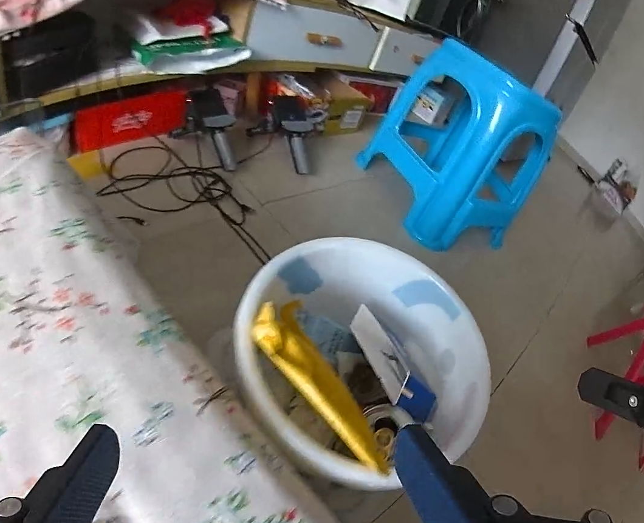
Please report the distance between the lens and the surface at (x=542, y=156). 0.871 metres.
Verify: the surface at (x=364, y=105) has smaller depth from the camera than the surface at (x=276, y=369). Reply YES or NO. NO.
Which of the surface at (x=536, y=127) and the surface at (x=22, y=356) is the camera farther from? The surface at (x=536, y=127).
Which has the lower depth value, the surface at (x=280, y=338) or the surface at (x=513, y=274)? The surface at (x=280, y=338).
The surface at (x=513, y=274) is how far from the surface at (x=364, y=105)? 0.686 metres.
